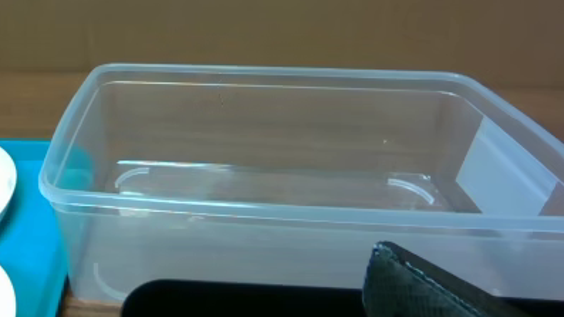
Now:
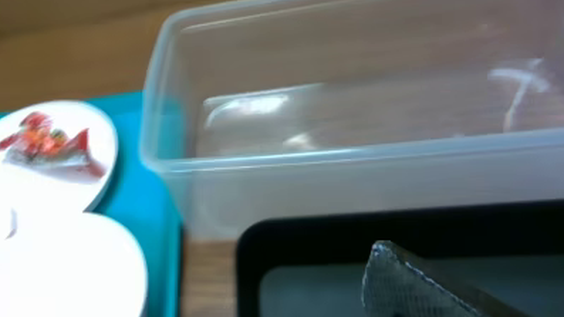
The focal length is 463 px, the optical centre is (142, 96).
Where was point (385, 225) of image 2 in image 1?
[282, 302]
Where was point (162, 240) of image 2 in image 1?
[41, 298]
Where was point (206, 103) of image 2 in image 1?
[119, 164]
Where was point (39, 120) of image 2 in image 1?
out of view
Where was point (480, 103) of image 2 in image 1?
[377, 205]
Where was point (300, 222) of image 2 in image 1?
[195, 287]
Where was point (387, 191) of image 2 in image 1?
[287, 264]
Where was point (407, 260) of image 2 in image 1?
on the gripper
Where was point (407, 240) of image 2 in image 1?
out of view
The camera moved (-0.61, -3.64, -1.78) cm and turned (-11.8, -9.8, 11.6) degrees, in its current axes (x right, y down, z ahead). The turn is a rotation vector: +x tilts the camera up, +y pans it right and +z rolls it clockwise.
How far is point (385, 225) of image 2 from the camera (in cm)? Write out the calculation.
Match in image 1: (282, 302)
Lens distortion: small
With the camera's turn undone = (282, 302) rotated by (11.8, 9.8, -11.6) degrees = (392, 167)
Shift in y = 167 - 225 = -58 px
Pixels from centre = 167 - 96 = 71 px
Depth = (focal length * move down - pixels from centre * move ahead) / shift = (463 * (-3.64) - 71 * (-1.78)) / (-58) = (-1685.32 - (-126.38)) / (-58) = -1558.94 / (-58) = 26.9 cm
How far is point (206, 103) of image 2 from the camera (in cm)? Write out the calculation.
Match in image 1: (119, 164)
Lens distortion: small
With the camera's turn undone = (119, 164) rotated by (11.8, 9.8, -11.6) degrees = (203, 64)
Shift in y = 64 - 103 = -39 px
Pixels from centre = 64 - 96 = -32 px
Depth = (focal length * move down - pixels from centre * move ahead) / shift = (463 * (-3.64) - (-32) * (-1.78)) / (-39) = (-1685.32 - 56.96) / (-39) = -1742.28 / (-39) = 44.7 cm
